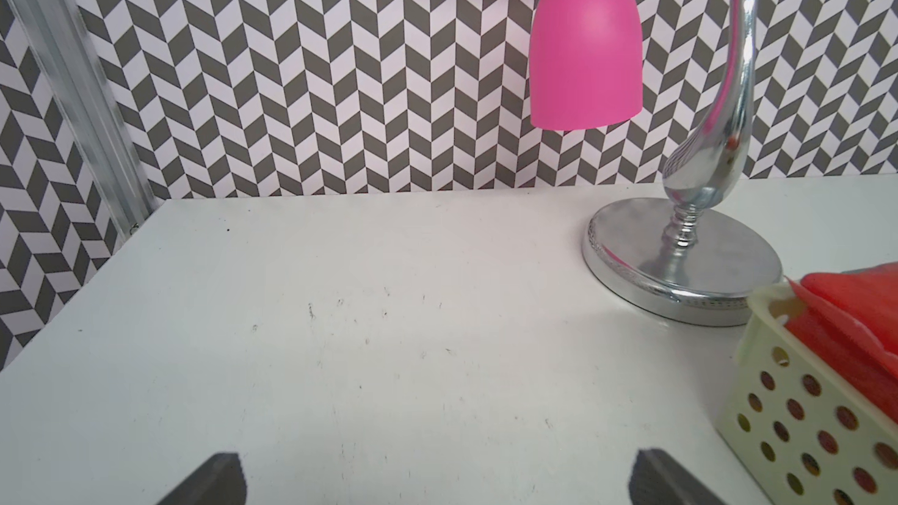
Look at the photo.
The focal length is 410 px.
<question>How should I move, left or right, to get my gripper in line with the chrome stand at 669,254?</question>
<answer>right</answer>
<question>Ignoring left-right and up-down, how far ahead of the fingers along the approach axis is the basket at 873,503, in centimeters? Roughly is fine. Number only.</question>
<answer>3</answer>
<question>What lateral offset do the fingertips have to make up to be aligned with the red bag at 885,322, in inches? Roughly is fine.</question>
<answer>7 right</answer>
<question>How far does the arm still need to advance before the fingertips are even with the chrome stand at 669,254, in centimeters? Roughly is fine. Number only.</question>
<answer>22</answer>
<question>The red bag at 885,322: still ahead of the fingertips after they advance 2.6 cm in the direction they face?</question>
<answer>Yes</answer>
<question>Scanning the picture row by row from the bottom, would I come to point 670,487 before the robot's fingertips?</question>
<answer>Yes</answer>
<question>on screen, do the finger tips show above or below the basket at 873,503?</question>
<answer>Above</answer>
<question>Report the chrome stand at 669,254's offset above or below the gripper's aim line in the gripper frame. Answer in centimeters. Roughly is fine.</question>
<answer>8 down</answer>
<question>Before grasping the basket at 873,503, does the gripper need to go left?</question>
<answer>No</answer>
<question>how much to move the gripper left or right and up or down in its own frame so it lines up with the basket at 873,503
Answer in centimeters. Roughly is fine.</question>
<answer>18 right / 7 down</answer>
